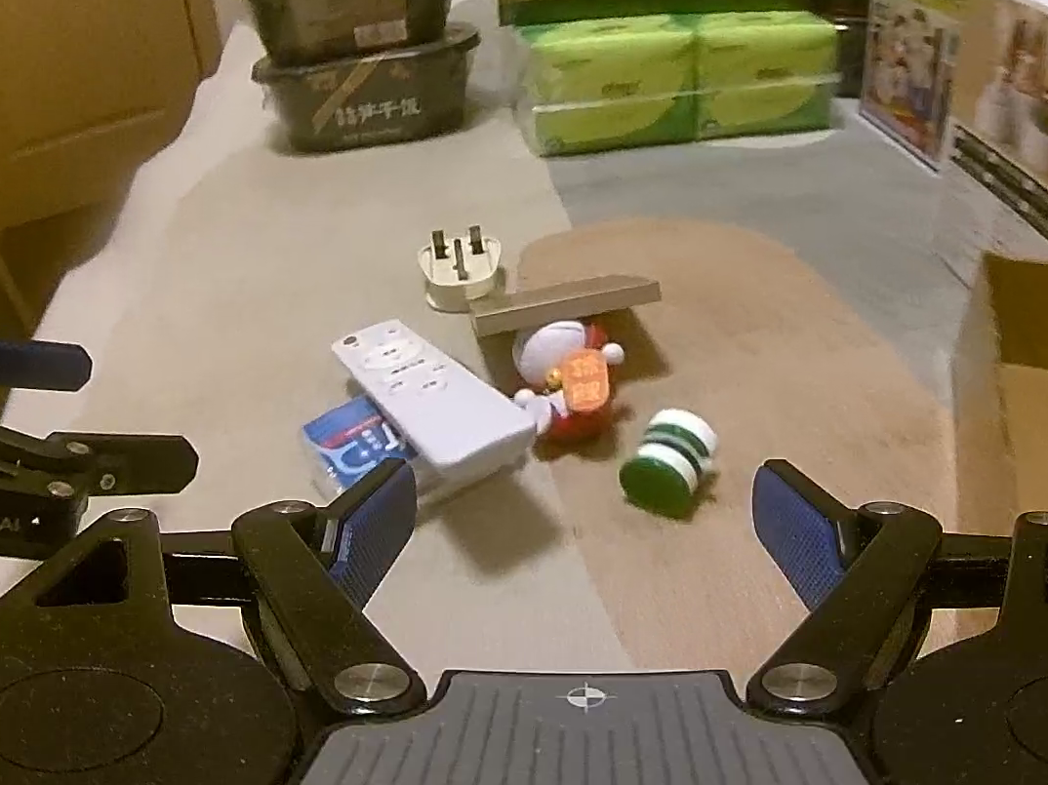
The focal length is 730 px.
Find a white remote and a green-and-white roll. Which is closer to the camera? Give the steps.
White remote: at (459, 421), depth ≈ 24.8 cm
Green-and-white roll: at (660, 478), depth ≈ 27.5 cm
Depths: 24.8 < 27.5
Closer to the camera: white remote
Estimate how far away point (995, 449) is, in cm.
22.7
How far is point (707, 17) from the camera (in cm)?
56.6
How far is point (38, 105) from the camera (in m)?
1.498
